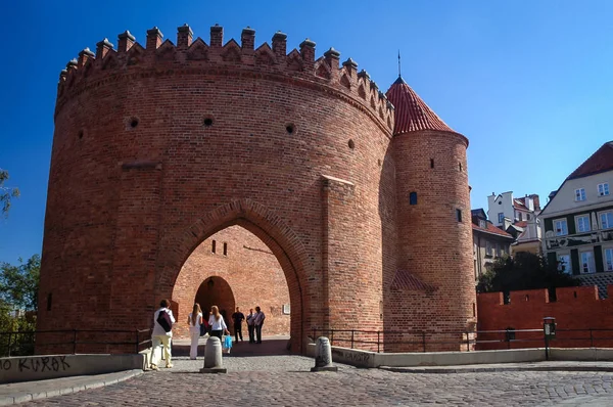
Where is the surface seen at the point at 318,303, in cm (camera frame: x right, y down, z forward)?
(33, 276, 1561)

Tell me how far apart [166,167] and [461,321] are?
11781 mm

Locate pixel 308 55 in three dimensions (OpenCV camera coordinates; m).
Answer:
(0.05, -4.54, 17.31)

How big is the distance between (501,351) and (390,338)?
6.47 meters

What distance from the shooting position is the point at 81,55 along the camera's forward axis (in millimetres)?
17469

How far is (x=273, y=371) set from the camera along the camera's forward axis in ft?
36.9

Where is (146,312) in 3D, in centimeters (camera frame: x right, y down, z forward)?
(-400, 272, 1405)

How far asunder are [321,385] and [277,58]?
10.4 meters

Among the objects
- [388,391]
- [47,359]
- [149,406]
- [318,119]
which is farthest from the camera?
[318,119]

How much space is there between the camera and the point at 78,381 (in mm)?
9297

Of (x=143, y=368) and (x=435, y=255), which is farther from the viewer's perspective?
(x=435, y=255)

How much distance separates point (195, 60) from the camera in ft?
52.7

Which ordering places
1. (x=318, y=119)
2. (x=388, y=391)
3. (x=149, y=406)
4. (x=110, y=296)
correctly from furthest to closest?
(x=318, y=119) → (x=110, y=296) → (x=388, y=391) → (x=149, y=406)

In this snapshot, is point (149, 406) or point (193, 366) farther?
point (193, 366)

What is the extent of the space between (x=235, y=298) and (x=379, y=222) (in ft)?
29.3

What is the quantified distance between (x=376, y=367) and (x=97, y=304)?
7.37 metres

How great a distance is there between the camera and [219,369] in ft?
35.2

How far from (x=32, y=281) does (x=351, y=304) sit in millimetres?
37599

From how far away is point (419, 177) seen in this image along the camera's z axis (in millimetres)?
21219

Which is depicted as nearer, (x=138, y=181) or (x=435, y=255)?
(x=138, y=181)

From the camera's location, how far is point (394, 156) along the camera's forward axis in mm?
21688

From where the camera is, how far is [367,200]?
59.9 feet

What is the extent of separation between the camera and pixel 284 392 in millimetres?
8562
